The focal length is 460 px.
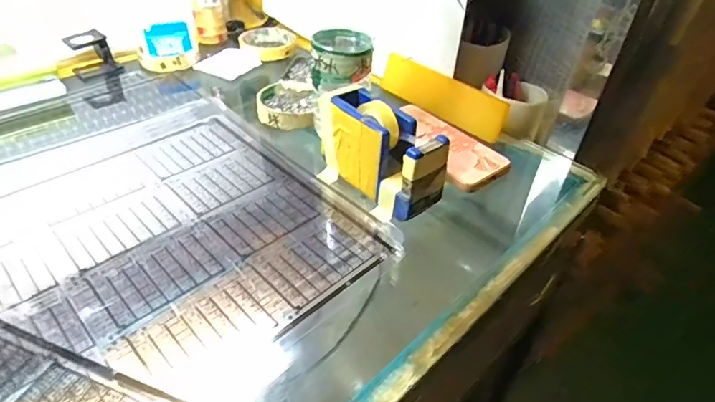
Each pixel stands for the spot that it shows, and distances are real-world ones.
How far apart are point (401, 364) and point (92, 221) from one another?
11.73 inches

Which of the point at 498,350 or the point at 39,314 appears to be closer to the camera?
the point at 39,314

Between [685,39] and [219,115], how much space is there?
545 mm

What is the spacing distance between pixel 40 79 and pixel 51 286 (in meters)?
0.354

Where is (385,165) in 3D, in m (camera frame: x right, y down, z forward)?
(0.027, -0.034, 0.435)

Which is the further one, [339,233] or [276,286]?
[339,233]

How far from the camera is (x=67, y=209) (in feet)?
1.415

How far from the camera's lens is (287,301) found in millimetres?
359

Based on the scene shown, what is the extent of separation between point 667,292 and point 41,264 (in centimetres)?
114.6

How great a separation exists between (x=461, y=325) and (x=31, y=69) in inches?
23.28

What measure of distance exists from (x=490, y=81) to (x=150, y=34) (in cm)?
47.7

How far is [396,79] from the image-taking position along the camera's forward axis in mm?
633

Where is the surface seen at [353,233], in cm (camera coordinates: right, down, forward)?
(-0.4, 3.0, 42.1)

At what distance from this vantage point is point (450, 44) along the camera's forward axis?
0.569m

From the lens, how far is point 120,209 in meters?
0.434

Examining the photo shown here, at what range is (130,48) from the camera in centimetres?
70.5

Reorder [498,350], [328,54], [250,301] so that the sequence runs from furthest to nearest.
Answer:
[498,350]
[328,54]
[250,301]

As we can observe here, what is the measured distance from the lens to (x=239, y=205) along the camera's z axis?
0.444m

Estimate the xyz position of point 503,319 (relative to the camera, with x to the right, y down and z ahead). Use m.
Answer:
(0.324, 0.263, 1.022)

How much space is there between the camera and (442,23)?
1.873ft

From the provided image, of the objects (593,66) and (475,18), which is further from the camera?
(475,18)

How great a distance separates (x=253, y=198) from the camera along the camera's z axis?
17.89 inches

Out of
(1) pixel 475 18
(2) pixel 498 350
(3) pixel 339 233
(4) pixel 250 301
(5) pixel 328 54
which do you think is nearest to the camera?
(4) pixel 250 301
